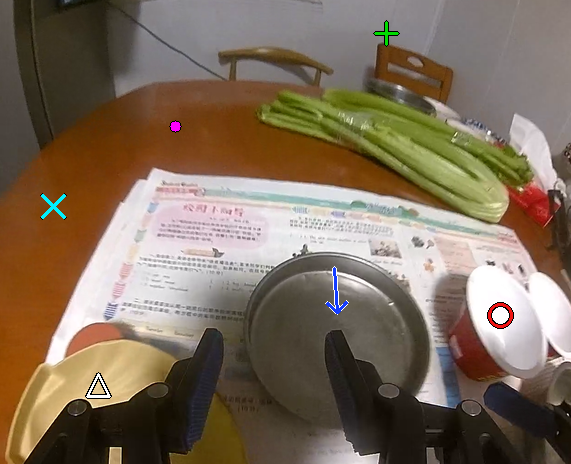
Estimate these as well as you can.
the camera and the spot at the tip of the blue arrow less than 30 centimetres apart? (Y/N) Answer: Y.
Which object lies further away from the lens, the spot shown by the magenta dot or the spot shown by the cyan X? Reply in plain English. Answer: That would be the spot shown by the magenta dot.
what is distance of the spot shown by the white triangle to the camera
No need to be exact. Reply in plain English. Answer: The spot shown by the white triangle sits about 12 centimetres away.
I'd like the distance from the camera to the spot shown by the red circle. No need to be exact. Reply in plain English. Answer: Close to 21 centimetres.
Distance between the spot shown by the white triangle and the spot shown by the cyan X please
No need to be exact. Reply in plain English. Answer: About 23 centimetres, straight-line.
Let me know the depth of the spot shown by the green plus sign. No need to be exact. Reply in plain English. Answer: I'd say 107 centimetres.
